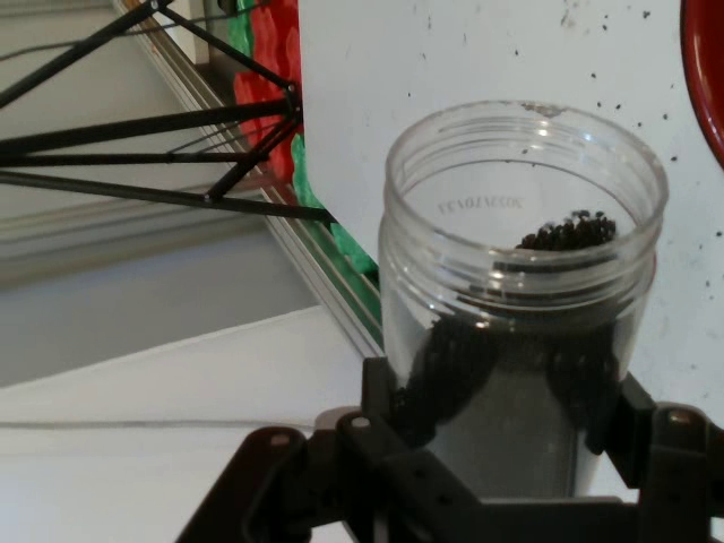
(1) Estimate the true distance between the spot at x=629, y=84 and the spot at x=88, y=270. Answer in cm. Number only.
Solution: 91.5
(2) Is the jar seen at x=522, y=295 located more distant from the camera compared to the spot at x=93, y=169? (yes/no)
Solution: No
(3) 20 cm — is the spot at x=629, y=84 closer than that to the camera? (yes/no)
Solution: No
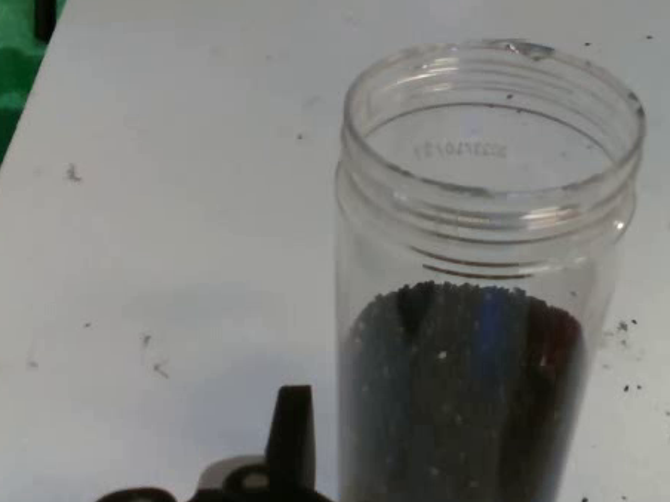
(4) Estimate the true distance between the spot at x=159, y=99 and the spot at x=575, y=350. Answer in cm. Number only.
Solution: 38.2
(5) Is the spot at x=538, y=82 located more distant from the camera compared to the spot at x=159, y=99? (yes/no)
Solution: No
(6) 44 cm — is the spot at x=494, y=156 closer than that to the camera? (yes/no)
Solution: Yes
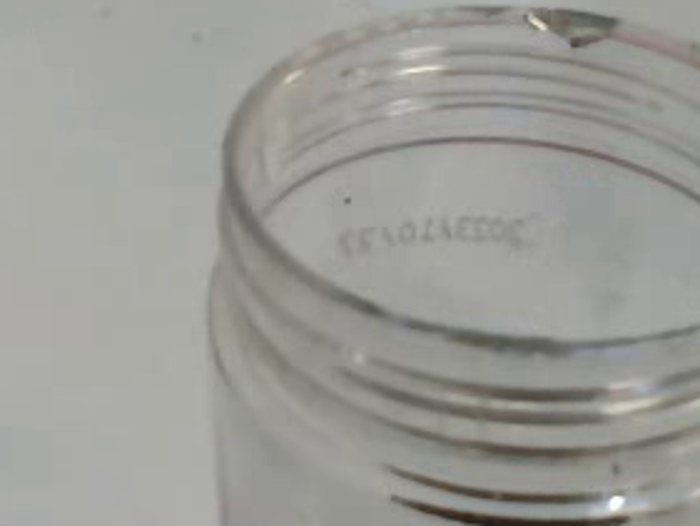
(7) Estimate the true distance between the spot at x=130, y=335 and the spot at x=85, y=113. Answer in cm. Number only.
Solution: 11.4
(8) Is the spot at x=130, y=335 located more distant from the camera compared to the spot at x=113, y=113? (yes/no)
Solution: No
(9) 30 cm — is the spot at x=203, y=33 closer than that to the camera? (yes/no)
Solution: No
